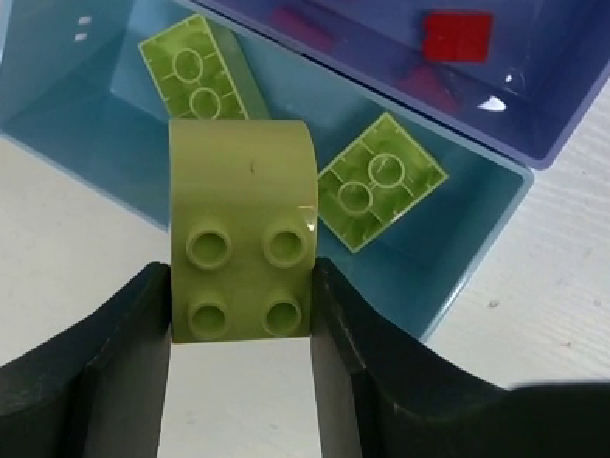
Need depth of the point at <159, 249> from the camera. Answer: 0.296 m.
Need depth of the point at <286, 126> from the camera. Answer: 0.142 m.
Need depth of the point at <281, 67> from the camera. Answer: 0.241 m.
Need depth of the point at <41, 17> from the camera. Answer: 0.198 m.
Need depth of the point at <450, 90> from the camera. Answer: 0.195 m.
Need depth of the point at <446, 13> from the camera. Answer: 0.203 m.
